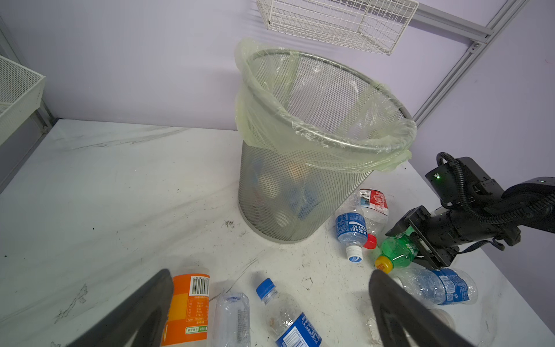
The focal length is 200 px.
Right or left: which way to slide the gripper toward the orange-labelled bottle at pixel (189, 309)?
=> The orange-labelled bottle at pixel (189, 309)? left.
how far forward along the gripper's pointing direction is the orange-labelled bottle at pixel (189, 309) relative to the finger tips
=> Something like 0.094 metres.
